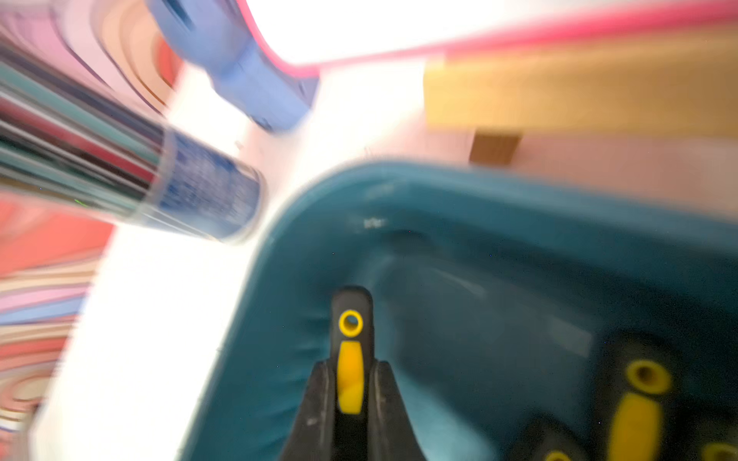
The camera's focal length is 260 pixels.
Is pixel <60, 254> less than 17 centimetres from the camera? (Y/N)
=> N.
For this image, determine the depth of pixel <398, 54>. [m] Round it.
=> About 0.10 metres.
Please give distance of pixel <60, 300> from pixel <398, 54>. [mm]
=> About 503 millimetres.
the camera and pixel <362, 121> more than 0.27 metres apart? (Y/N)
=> N.
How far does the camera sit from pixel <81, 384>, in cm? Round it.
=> About 29 centimetres.
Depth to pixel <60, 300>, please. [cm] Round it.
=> About 34 centimetres.
